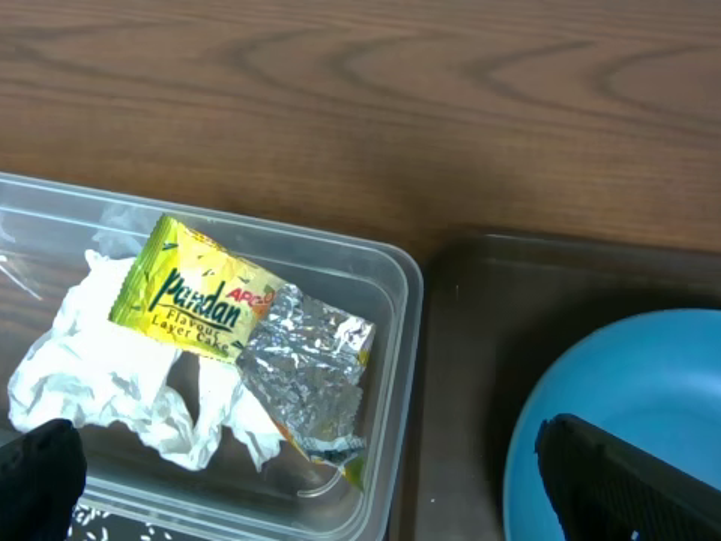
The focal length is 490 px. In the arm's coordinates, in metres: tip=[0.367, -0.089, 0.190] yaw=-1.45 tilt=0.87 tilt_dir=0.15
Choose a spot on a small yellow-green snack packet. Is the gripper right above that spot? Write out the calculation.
Small yellow-green snack packet: at (194, 299)
Going straight down, the gripper lands at: (316, 471)
Gap right in the picture ≈ -0.059 m
Gap up in the picture ≈ 0.076 m
Picture right, in the arm's axes = (cos(yaw), sin(yaw)) = (cos(-1.45), sin(-1.45)) = (0.121, -0.993)
Picture up, in the arm's axes = (-sin(yaw), cos(yaw)) = (0.993, 0.121)
Move = gap right · picture right + gap up · picture up = -0.059 · (0.121, -0.993) + 0.076 · (0.993, 0.121) = (0.068, 0.068) m
Target = tip + move = (0.367, -0.089) + (0.068, 0.068) = (0.435, -0.021) m
Distance to move = √(0.068² + 0.068²) = 0.096 m
Lined up (within 0.02 m)? 0.096 ≥ 0.02, so no
